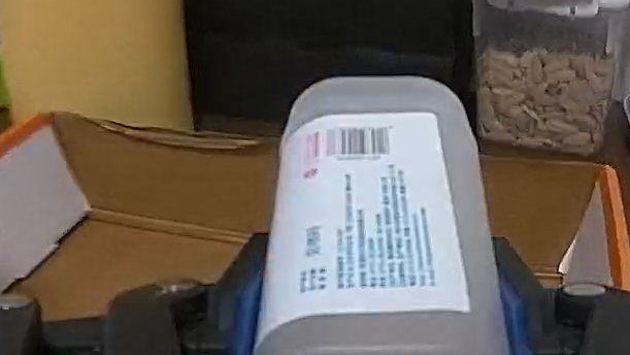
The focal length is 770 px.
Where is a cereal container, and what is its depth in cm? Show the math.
Location: (548, 51)
Endpoints: (478, 66), (617, 56)
Size in the image = sqrt((617 - 478)^2 + (66 - 56)^2) = 139 px
Actual size: about 10.0 cm
Distance from the camera = focal length * actual size / size in the image = 770 * 10.0 / 139 = 55.4 cm
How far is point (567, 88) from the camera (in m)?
0.532
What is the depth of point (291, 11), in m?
0.588
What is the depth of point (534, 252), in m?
0.398
